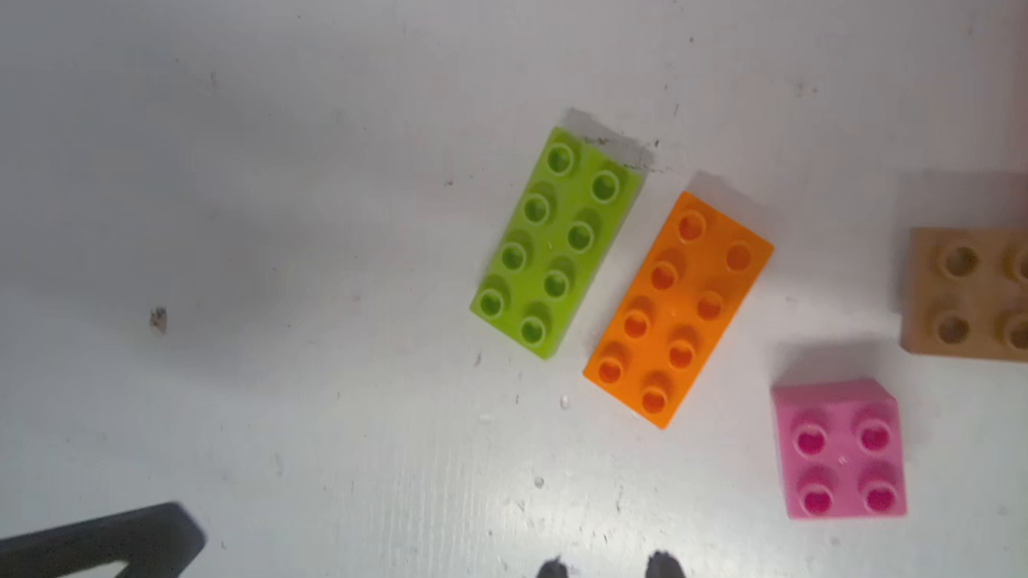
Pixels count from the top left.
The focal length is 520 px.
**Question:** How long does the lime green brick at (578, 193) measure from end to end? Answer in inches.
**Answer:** 2.5

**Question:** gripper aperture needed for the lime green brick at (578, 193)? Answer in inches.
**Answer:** 1.2

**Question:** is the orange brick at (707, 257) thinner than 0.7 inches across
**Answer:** No.

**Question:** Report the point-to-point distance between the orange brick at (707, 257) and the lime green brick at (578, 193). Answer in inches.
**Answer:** 1.7

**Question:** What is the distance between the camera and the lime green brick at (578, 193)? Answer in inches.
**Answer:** 6.3

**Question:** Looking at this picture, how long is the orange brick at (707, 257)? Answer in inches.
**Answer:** 2.4

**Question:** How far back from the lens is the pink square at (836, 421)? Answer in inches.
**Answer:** 5.6

